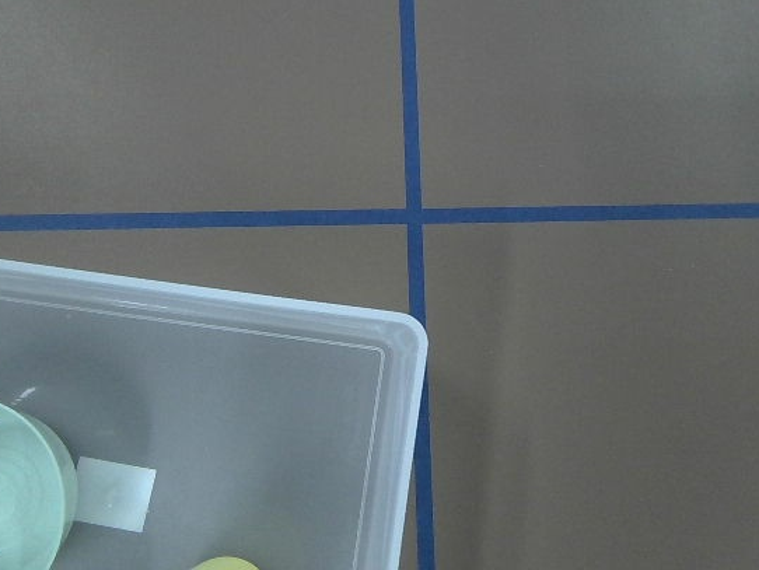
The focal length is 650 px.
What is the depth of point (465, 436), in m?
0.392
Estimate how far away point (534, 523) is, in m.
0.385
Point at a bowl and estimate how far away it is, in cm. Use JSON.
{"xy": [17, 479], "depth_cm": 37.2}
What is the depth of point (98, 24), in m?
0.426
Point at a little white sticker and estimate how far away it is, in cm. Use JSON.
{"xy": [114, 489], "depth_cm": 37.5}
